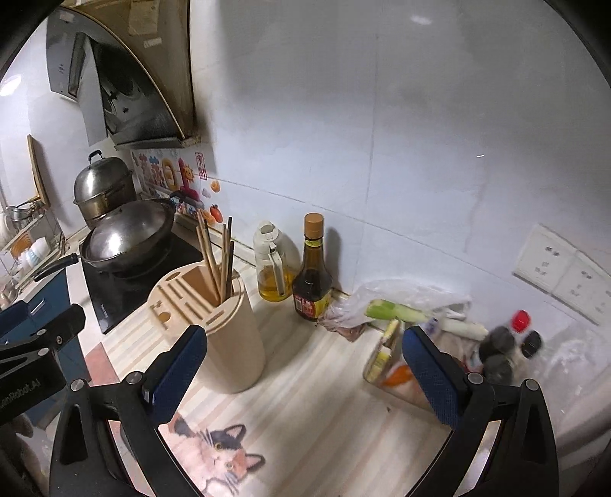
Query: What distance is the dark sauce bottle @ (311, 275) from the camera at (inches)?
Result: about 17.5 in
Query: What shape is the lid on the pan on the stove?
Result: Round and domed
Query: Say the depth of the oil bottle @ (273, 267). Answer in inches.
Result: about 19.2 in
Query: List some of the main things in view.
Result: Utensil holder, chopsticks, bottles, lidded pan, pot, stove, range hood, wall sockets, tray of food and jars
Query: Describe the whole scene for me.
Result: A gripper with two dark fingers with blue pads is held over a kitchen counter with a light striped covering. On the counter are a beige utensil holder, bottles and a tray of food and small jars, with a pan and a pot on a black stove to the left. A range hood hangs above the stove, and the wall behind is covered in pale tiles.
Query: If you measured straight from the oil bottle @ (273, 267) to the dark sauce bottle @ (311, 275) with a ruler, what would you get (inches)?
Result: about 3.5 in
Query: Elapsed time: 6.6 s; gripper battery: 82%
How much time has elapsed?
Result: The elapsed time is 6.6 s.
